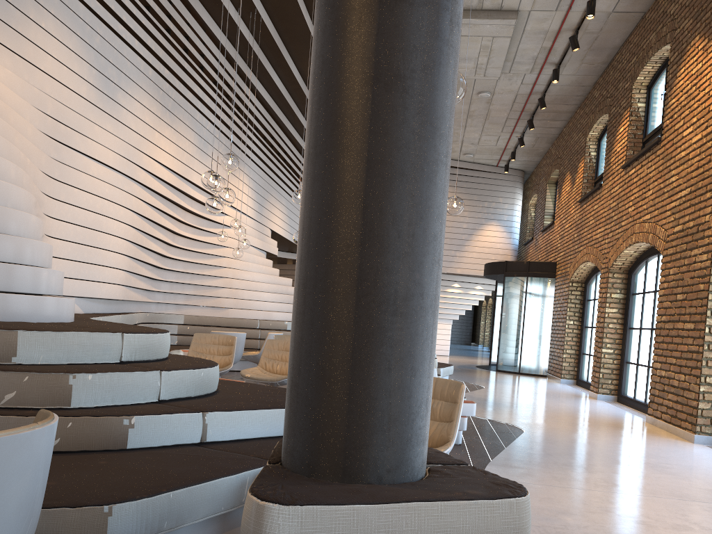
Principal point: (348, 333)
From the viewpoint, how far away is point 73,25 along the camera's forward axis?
5837 millimetres

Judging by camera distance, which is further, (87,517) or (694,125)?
(694,125)

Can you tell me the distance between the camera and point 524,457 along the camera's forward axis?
528 cm

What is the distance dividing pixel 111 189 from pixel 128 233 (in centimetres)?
71

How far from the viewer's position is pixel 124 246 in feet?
23.8

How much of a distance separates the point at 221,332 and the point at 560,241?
9.34 m

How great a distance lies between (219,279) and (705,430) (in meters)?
7.74

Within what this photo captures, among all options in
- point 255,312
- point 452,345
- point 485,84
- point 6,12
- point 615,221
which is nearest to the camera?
point 6,12

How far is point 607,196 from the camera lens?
10838mm

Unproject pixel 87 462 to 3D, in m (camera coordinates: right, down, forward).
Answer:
(-1.14, 0.56, 2.67)

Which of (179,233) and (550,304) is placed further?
(550,304)

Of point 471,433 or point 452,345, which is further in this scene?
point 452,345

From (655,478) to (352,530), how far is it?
14.5ft

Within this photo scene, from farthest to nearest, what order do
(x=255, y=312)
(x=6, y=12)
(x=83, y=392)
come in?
1. (x=255, y=312)
2. (x=6, y=12)
3. (x=83, y=392)

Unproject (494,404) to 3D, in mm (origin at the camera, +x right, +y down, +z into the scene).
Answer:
(2086, 1015, 8768)

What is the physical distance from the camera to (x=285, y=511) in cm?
122

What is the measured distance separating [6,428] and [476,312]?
35.5m

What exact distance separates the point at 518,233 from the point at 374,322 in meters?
19.2

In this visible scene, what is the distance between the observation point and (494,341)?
58.0 feet

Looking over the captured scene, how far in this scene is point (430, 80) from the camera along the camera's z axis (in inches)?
56.1

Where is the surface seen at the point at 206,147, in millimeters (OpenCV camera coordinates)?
(-2182, -2851, 9417)

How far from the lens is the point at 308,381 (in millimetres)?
1458

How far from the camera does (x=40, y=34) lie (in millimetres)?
5378
